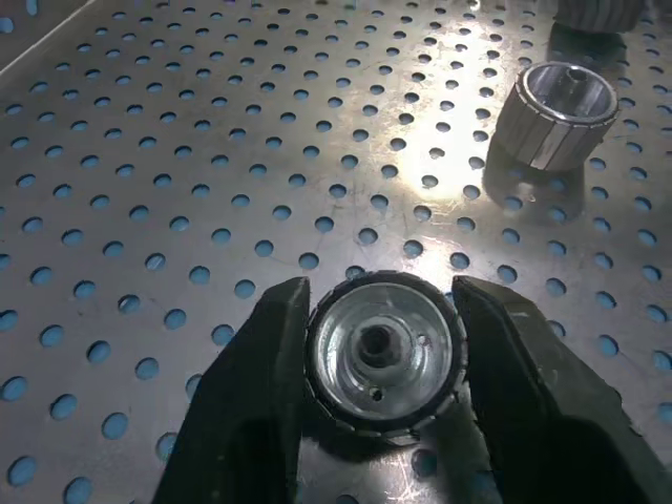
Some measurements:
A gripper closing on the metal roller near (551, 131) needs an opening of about 1.4 inches.
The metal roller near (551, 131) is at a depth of 5.5 inches.
